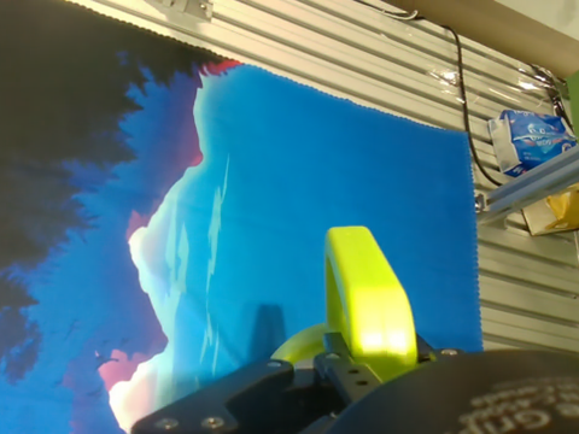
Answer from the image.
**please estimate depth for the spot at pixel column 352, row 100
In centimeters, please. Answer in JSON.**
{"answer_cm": 78.5}

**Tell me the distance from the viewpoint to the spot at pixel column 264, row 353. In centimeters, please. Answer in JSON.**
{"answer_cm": 58.0}

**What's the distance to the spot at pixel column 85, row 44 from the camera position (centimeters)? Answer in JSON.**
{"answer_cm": 63.1}

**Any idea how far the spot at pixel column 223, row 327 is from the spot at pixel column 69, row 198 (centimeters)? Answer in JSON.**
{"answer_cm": 20.6}

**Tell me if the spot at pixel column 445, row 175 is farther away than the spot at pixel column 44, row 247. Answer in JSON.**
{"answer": true}

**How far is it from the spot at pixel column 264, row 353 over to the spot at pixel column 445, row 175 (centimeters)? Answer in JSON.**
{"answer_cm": 40.0}

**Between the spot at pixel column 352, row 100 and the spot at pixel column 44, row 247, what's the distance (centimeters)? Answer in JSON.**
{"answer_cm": 46.3}

